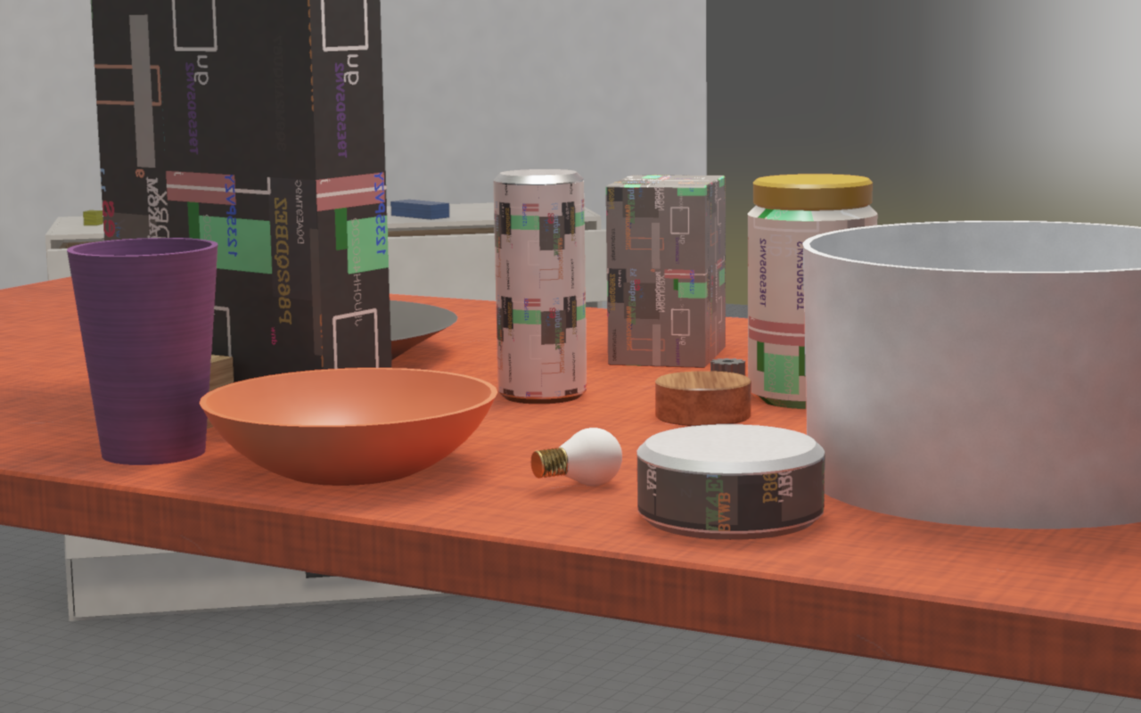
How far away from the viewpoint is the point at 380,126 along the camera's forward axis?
1113 mm

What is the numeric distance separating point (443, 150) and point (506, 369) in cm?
401.7

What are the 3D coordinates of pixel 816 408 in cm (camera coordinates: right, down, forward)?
(11.8, 2.5, 95.5)

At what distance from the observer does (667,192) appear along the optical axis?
1.264m

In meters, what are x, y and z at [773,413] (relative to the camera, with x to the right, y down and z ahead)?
(0.116, 0.032, 1.140)

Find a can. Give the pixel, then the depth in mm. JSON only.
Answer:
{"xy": [540, 285], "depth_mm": 1158}

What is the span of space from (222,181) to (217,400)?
0.513ft

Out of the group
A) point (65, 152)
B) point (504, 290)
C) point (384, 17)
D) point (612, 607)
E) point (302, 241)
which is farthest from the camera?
point (384, 17)

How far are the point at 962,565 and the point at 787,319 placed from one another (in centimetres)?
32.5

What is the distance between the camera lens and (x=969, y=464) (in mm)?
888

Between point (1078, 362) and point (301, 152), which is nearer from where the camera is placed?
point (1078, 362)

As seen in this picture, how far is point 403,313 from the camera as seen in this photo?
1.399 m

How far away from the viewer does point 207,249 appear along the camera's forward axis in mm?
1029

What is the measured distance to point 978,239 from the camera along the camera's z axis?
3.471ft

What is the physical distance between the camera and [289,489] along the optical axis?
97.9cm

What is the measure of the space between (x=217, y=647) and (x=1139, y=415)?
2167 mm

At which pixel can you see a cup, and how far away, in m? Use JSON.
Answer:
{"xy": [147, 343], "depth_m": 1.018}

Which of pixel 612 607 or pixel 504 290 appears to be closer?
pixel 612 607

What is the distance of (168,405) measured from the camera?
1030 mm
